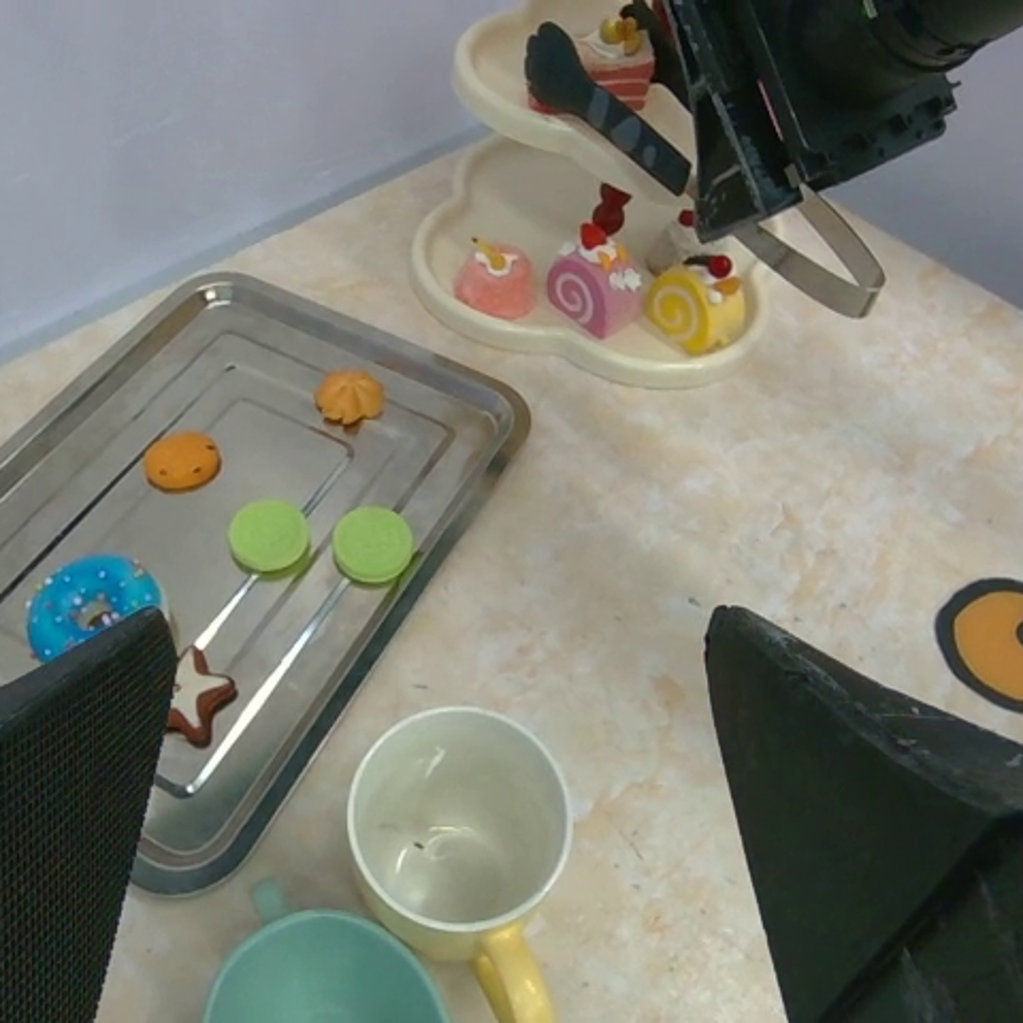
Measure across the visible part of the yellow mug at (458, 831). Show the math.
Physical size ≈ 8.8 cm
Edge pixels: (445, 958), (472, 708)
Apparent size = √((472 - 445)² + (958 - 708)²) = 251 px
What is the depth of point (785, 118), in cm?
35.2
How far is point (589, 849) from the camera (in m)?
0.421
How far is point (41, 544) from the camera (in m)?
0.506
